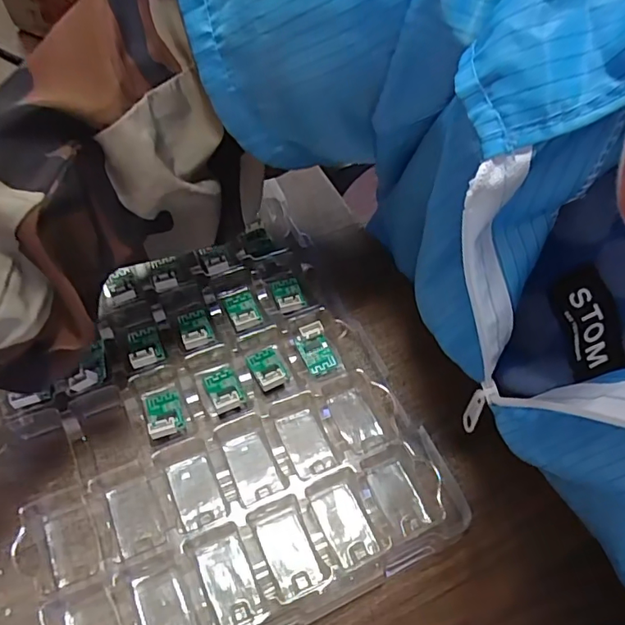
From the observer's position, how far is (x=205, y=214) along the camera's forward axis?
26.6cm

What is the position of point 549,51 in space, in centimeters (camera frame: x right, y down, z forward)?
(6.6, -7.2, 15.2)

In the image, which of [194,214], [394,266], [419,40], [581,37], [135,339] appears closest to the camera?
[581,37]

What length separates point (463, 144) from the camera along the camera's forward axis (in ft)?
0.636

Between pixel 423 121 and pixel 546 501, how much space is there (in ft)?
0.627

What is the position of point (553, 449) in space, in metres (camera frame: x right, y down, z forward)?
(0.097, 0.056, 0.200)

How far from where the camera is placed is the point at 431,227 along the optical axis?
23.6cm

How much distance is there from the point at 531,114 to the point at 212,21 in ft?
0.453

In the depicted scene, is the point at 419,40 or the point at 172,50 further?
the point at 172,50

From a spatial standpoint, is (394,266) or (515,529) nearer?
(515,529)

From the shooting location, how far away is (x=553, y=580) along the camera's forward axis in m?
0.231

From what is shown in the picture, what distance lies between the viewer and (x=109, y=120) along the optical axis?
8.11 inches

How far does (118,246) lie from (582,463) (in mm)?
206

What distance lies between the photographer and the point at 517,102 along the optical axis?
15.6 cm

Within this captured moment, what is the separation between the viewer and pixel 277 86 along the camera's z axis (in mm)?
225

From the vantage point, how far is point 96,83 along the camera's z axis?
205 mm

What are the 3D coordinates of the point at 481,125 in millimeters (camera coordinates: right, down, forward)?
(52, -56, 163)

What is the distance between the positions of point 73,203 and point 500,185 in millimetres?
152

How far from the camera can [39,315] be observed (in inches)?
7.98

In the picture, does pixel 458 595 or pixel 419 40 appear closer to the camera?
pixel 419 40

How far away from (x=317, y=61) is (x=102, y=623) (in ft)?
0.826

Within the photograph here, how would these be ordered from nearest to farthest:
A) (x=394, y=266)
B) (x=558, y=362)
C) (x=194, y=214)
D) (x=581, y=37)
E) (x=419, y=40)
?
(x=581, y=37), (x=419, y=40), (x=558, y=362), (x=194, y=214), (x=394, y=266)

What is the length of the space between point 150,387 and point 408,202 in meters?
0.171
